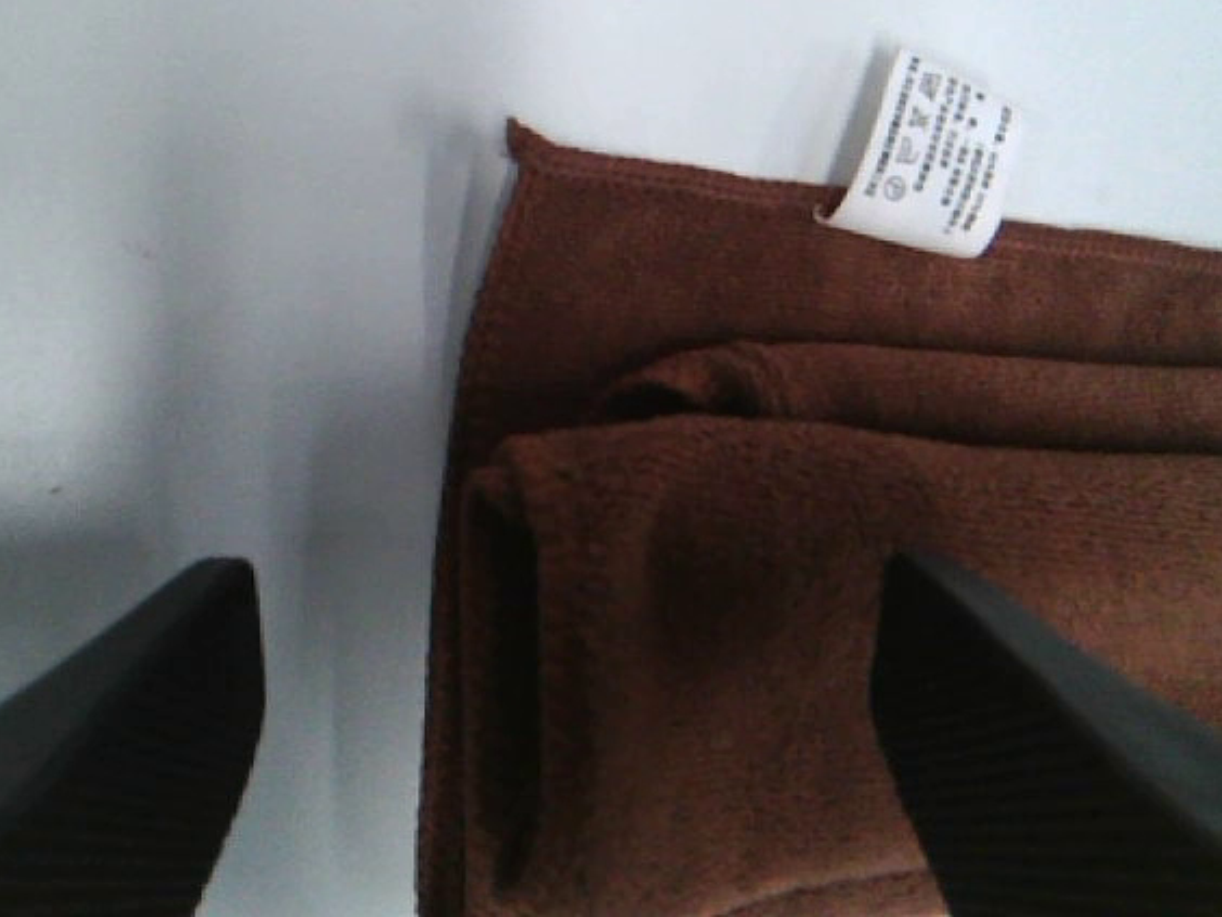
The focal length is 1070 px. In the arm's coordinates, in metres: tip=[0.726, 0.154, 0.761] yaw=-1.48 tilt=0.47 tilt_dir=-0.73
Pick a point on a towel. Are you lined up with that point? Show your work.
Towel: pixel (729, 397)
Going straight down, the gripper lands at: (567, 630)
Offset right in the image ≈ 0.034 m
Offset up in the image ≈ 0.024 m
Image right, in the arm's axes = (cos(yaw), sin(yaw)) = (cos(-1.48), sin(-1.48)) = (0.091, -0.996)
Image up, in the arm's axes = (-sin(yaw), cos(yaw)) = (0.996, 0.091)
Move = offset right × image right + offset up × image up = 0.034 × (0.091, -0.996) + 0.024 × (0.996, 0.091) = (0.027, -0.032) m
Target = tip + move = (0.726, 0.154) + (0.027, -0.032) = (0.753, 0.122) m
Length of the move = √(0.027² + (-0.032)²) = 0.042 m
Lined up (within 0.02 m)? 0.042 ≥ 0.02, so no
